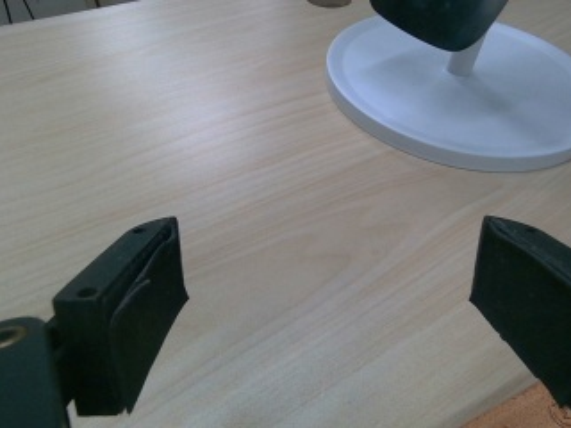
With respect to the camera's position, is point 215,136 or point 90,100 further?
point 90,100

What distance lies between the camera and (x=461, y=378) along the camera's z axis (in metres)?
0.161

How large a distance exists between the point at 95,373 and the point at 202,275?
12.3 centimetres

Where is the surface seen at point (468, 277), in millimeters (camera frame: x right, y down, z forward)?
(92, 32, 192)

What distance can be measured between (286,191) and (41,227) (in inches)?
5.25

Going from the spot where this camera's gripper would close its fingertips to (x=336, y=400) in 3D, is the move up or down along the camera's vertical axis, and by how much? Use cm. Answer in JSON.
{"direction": "down", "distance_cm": 6.8}

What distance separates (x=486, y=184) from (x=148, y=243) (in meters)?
0.216

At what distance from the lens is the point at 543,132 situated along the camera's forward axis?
252mm

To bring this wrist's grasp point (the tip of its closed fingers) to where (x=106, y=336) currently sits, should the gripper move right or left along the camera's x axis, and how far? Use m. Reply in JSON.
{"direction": "left", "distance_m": 0.042}

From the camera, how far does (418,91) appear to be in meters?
0.278

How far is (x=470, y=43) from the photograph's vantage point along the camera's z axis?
0.781 ft

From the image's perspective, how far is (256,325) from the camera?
6.83 inches

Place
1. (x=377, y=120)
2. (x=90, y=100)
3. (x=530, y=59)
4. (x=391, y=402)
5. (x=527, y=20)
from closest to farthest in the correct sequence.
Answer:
(x=391, y=402)
(x=377, y=120)
(x=90, y=100)
(x=530, y=59)
(x=527, y=20)

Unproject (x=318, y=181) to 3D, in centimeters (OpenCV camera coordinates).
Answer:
(2.0, -2.0, 23.2)

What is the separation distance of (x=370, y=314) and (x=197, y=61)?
0.810ft

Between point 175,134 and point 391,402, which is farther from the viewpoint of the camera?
point 175,134

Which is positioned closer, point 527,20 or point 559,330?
point 559,330

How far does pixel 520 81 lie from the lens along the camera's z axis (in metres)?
0.291

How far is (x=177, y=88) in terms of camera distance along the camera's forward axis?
0.953 feet

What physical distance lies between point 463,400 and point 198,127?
0.215m

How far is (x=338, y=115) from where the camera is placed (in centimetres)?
27.5

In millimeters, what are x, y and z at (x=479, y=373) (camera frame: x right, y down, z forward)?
(82, 68, 162)

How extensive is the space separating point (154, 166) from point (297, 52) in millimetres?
170

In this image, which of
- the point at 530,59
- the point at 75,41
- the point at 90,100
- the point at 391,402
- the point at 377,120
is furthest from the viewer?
the point at 75,41

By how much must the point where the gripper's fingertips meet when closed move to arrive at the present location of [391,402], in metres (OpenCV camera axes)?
(0.031, 0.069, 0.042)

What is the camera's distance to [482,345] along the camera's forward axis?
170 millimetres

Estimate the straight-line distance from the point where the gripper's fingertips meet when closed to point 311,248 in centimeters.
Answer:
8.9
